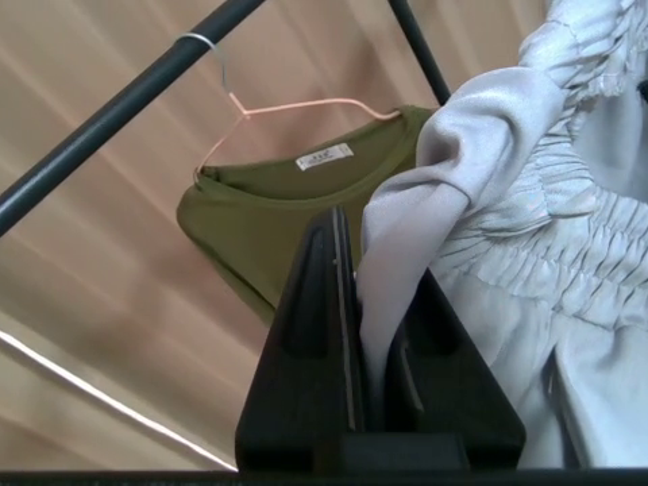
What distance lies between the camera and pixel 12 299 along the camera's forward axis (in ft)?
1.871

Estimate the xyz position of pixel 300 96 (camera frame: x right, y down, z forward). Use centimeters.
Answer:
(-4.0, -25.0, 73.9)

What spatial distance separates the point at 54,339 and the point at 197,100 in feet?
1.321

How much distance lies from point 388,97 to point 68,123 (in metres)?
0.552

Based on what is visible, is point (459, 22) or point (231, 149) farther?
point (459, 22)

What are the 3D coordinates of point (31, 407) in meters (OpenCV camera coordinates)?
(-0.421, 0.237, 0.616)

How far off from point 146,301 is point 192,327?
91 mm

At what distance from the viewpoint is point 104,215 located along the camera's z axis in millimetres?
614

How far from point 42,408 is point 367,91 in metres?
0.746

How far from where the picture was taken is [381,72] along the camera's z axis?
81.7cm

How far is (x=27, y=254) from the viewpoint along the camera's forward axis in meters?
0.570

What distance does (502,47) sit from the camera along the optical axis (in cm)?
99.4

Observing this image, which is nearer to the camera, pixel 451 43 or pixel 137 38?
pixel 137 38

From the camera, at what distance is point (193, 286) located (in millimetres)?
715

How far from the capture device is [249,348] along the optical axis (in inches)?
31.48

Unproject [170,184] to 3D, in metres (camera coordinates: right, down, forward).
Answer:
(-0.233, -0.090, 0.660)

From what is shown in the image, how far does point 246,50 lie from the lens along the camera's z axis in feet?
2.196

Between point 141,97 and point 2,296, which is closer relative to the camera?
point 141,97

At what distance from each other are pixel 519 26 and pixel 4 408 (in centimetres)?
123.7

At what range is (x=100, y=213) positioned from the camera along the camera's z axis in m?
0.611

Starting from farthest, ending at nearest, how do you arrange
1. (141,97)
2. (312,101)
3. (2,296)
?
(312,101), (2,296), (141,97)

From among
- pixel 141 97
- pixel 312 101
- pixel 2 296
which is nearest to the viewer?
pixel 141 97

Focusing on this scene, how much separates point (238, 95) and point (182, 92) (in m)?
0.088
